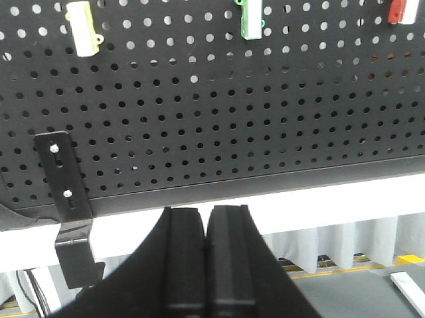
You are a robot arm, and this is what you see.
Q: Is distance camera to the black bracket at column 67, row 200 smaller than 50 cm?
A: yes
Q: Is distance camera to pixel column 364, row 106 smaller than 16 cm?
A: no
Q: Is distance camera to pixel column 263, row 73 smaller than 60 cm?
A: yes
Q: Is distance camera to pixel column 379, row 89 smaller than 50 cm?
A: yes
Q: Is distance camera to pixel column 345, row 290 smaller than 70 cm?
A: no
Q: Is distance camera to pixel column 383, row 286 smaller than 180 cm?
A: yes
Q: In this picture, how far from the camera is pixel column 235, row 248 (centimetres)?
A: 8.5 cm
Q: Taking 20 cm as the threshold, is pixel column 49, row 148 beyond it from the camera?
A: yes
